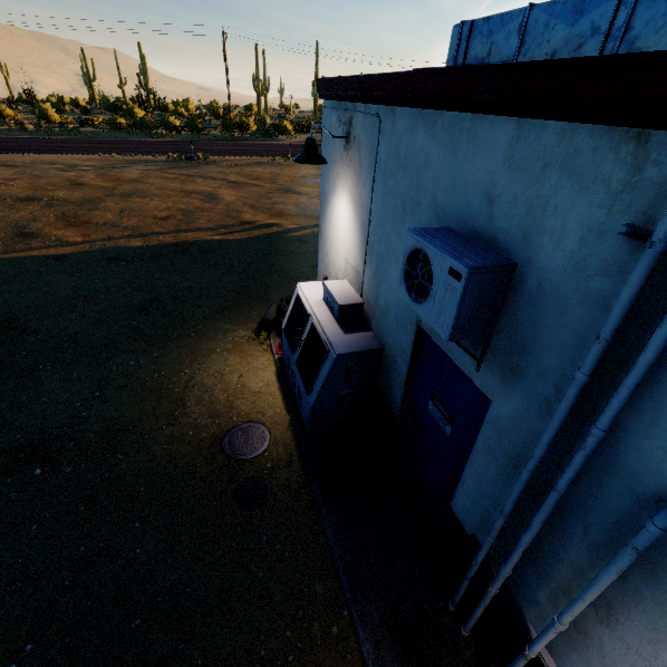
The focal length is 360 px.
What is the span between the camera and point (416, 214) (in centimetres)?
335

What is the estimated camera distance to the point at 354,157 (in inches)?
181

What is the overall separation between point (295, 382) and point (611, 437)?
13.9 feet

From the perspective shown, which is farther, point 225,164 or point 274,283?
point 225,164

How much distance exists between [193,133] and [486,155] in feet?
128

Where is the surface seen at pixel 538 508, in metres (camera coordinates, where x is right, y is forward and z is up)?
(1.38, 2.36, -1.17)

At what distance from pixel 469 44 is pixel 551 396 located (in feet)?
12.6

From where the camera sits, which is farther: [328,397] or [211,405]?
[211,405]

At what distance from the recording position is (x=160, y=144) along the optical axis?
2871 cm

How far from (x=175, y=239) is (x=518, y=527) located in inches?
493

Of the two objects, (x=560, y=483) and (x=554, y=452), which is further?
(x=554, y=452)

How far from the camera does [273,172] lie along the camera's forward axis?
72.6 feet

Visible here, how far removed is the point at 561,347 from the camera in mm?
2042

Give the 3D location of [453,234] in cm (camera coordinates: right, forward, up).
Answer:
(90, 265, 74)

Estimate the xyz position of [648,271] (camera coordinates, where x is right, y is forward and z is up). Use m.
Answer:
(1.34, 1.48, 0.26)

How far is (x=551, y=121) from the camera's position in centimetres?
193

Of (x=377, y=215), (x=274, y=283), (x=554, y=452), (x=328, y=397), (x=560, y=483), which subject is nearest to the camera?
(x=560, y=483)

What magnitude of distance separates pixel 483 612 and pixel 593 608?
137 cm

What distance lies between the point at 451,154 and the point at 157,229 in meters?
12.6

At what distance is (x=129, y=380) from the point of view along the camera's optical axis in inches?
246

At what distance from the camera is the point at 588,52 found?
2641 mm

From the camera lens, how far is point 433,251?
95.7 inches

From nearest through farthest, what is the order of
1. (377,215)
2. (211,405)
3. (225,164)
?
(377,215) < (211,405) < (225,164)
